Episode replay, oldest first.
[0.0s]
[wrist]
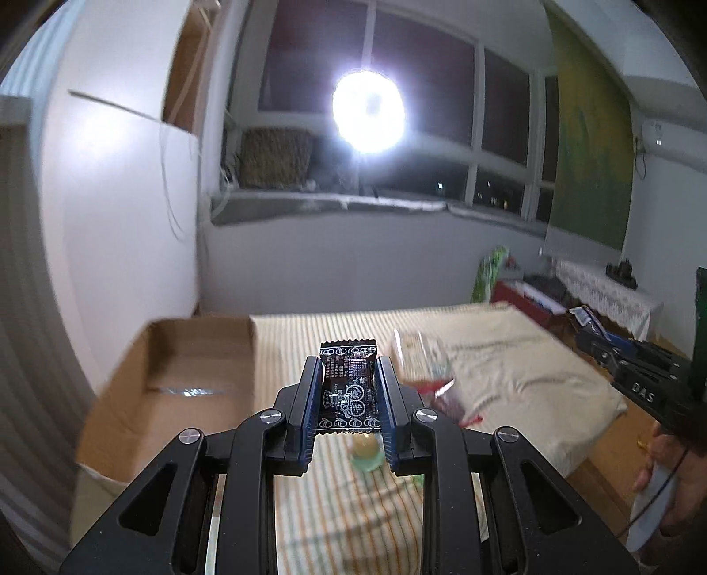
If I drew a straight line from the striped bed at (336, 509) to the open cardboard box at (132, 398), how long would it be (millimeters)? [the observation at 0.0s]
256mm
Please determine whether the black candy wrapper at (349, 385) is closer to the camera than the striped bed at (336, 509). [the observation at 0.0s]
Yes
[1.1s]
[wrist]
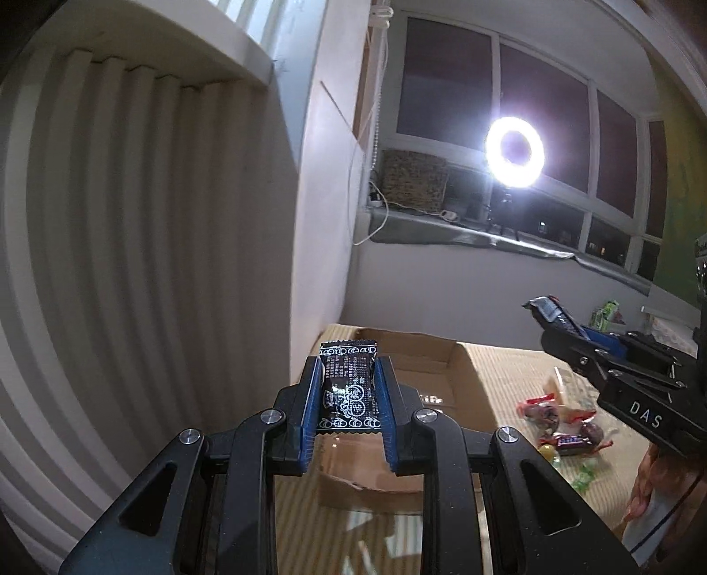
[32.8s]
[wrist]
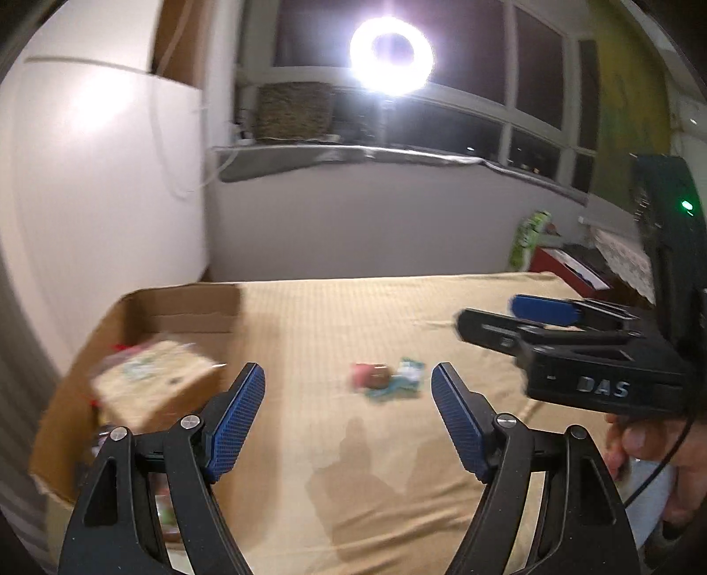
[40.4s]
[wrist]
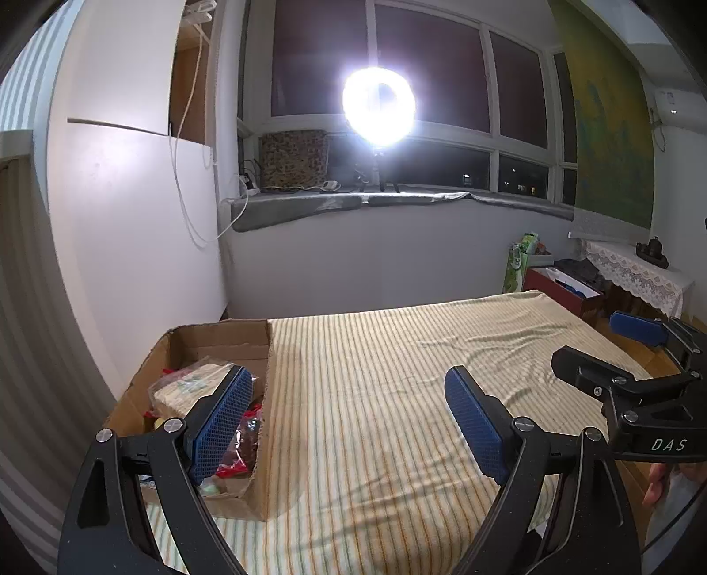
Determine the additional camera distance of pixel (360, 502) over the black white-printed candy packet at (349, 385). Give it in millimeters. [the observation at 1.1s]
Around 66mm deeper.
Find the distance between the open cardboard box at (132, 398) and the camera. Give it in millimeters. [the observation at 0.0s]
The open cardboard box at (132, 398) sits about 229mm away.
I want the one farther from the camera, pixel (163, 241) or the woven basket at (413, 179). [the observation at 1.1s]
Looks like the woven basket at (413, 179).
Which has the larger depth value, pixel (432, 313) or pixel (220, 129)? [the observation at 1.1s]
Pixel (432, 313) is further away.
